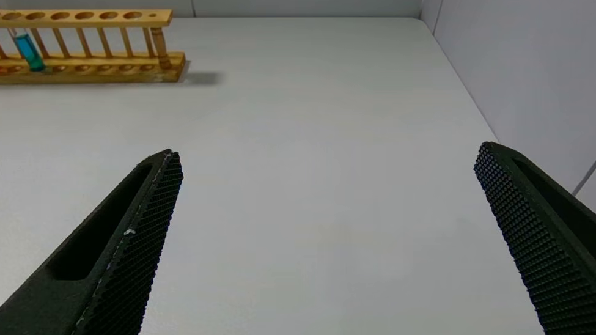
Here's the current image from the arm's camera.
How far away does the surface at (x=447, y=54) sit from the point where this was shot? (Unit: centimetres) 67.4 cm.
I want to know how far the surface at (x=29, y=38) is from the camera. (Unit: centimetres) 53.5 cm.
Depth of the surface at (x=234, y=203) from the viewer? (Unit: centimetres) 37.4 cm.
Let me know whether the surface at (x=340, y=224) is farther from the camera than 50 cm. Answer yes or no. No.
